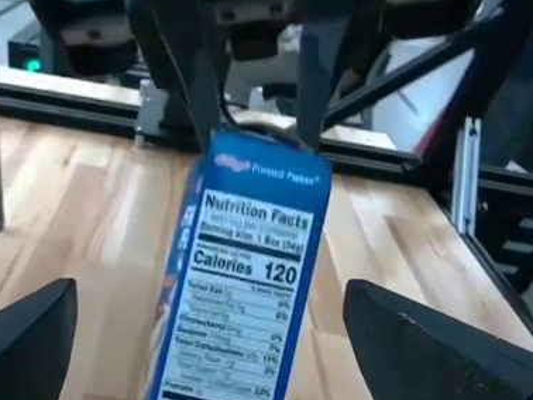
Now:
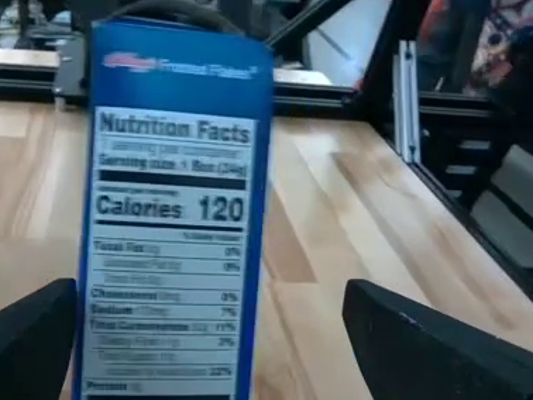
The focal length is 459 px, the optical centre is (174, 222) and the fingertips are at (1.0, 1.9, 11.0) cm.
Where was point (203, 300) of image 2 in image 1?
[257, 336]
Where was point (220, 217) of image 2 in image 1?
[278, 279]
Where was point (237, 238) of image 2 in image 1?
[288, 296]
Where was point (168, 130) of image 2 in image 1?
[251, 212]
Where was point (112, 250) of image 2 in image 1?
[199, 289]
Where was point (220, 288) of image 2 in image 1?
[271, 330]
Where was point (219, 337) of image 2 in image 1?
[264, 366]
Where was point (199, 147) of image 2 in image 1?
[271, 227]
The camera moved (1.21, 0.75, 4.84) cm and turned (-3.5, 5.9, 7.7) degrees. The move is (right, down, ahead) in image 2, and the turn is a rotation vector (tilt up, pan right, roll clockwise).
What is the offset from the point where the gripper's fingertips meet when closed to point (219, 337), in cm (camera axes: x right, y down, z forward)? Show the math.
In image 1: (264, 366)
Lens distortion: small
Corrected for the turn = (264, 366) rotated by (3.5, -5.9, -7.7) degrees = (231, 324)
Shift in y = 324 - 337 = -13 px
Pixels from centre = 324 - 222 = 102 px
Depth = (focal length * move down - pixels from centre * move ahead) / shift = (459 * 0.75 - 102 * 4.84) / (-13) = (344.25 - 493.68) / (-13) = -149.43 / (-13) = 11.5 cm
Right of the camera = (x - centre x) * depth / focal length = (219 - 174) * 11.5 / 459 = 1.1 cm
Down from the camera = (y - centre y) * depth / focal length = (337 - 222) * 11.5 / 459 = 2.9 cm
From the fingertips = (right, down, depth) - fingertips = (1.1, 2.9, 11.5) - (1.0, 1.9, 11.0) = (0.1, 1.0, 0.5) cm
Is that point where the fingertips would close? maybe
